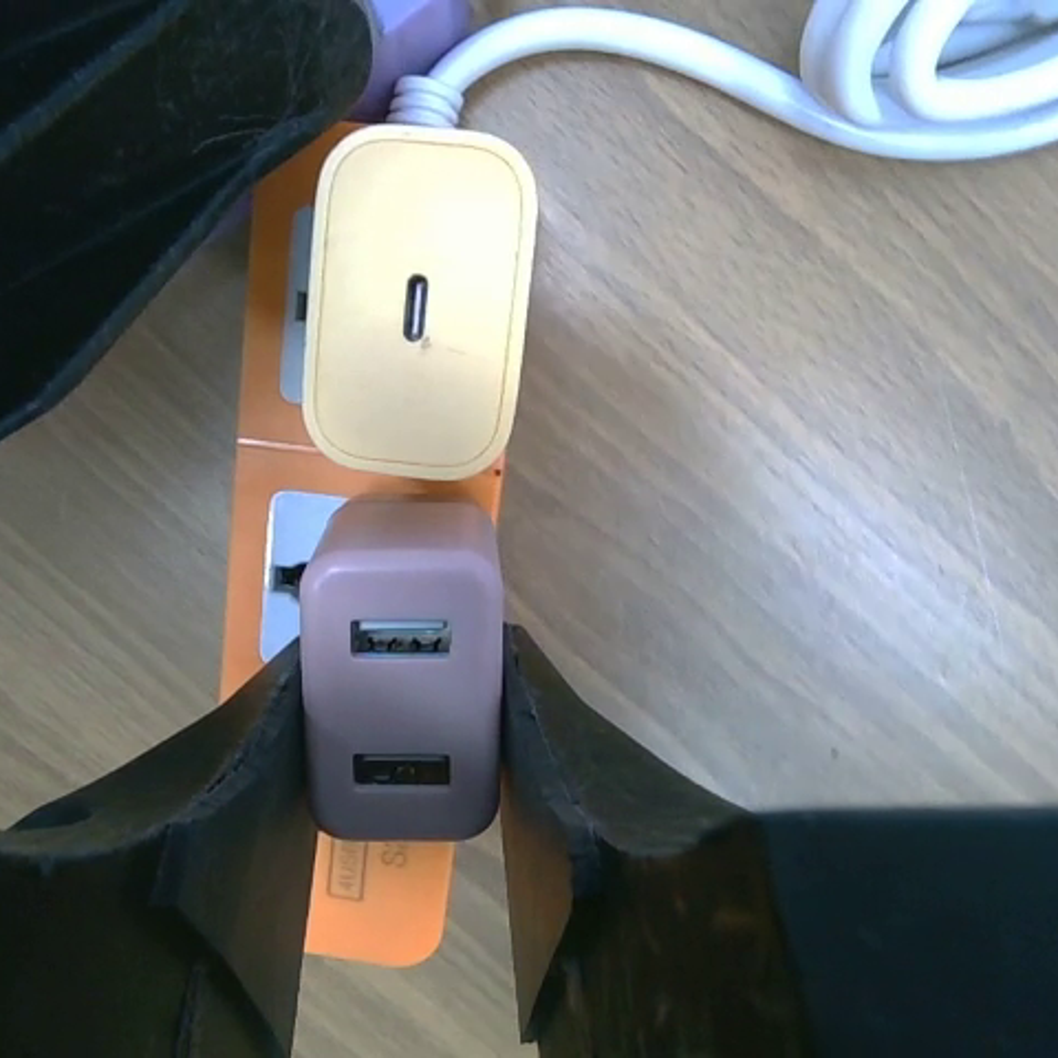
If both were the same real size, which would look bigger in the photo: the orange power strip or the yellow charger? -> the yellow charger
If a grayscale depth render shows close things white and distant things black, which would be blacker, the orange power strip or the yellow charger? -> the orange power strip
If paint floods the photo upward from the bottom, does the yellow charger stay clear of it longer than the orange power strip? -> yes
